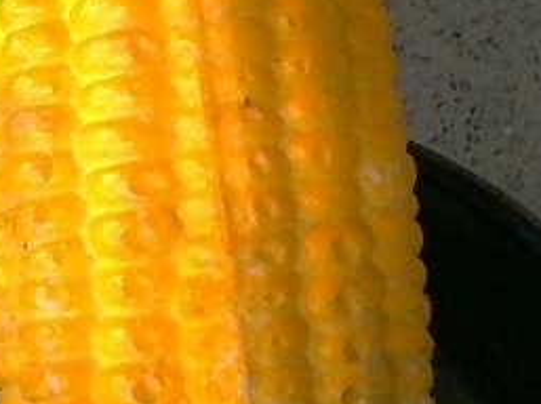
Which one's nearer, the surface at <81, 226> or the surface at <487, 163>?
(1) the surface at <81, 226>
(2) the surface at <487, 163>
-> (1)
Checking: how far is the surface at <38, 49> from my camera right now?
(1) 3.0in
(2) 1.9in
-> (1)
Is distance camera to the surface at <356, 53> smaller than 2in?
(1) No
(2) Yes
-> (1)
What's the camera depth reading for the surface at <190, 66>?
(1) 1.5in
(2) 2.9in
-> (2)
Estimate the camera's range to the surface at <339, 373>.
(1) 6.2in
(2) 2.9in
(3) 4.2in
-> (2)
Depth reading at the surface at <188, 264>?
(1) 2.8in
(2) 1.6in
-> (1)
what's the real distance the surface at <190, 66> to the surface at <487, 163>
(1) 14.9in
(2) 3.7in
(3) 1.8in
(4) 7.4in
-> (4)
